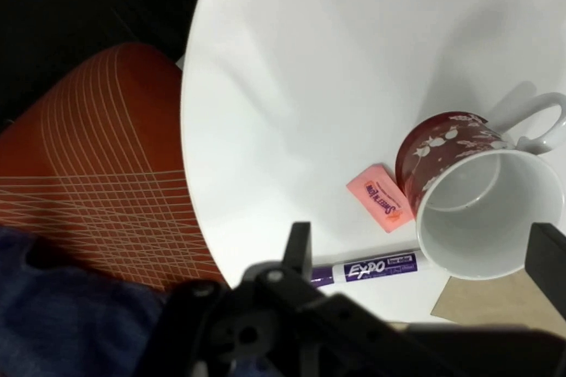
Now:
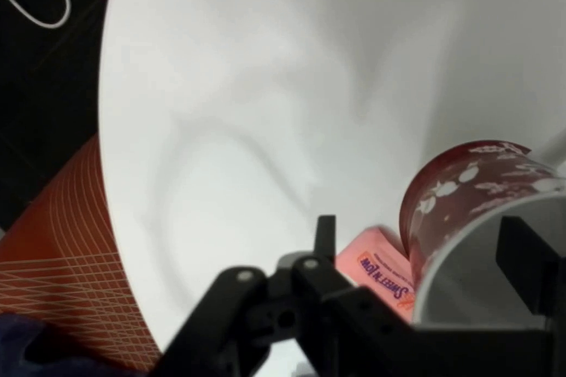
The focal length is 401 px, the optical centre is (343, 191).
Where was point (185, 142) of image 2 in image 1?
[251, 91]
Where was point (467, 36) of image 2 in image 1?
[457, 40]
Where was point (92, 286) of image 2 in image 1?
[85, 203]
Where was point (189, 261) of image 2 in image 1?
[241, 179]
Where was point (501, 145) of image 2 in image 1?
[469, 116]
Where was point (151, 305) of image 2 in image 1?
[206, 210]
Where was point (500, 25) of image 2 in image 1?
[479, 36]
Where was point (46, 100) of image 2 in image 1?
out of view
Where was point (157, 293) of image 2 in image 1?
[212, 202]
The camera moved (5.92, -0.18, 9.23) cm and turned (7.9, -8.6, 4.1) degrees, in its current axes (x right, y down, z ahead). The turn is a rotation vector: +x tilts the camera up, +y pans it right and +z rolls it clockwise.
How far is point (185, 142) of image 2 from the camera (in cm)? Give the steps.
In image 1: (251, 91)
Lens distortion: small
With the camera's turn undone = (251, 91) rotated by (-7.9, 8.6, -4.1) degrees = (309, 154)
Parallax in x = 309 - 185 = 124 px
Pixels from centre = 309 - 343 = -34 px
Depth = (focal length * move right - pixels from centre * move ahead) / parallax = (401 * 5.92 - (-34) * 9.23) / 124 = (2373.92 - (-313.82)) / 124 = 2687.74 / 124 = 21.7 cm
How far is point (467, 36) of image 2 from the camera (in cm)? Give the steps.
In image 1: (457, 40)
Lens distortion: small
With the camera's turn undone = (457, 40) rotated by (-7.9, 8.6, -4.1) degrees = (509, 84)
Parallax in y = 84 - 36 = 48 px
Pixels from centre = 84 - 191 = -107 px
Depth = (focal length * move down - pixels from centre * move ahead) / parallax = (401 * (-0.18) - (-107) * 9.23) / 48 = (-72.18 - (-987.61)) / 48 = 915.43 / 48 = 19.1 cm
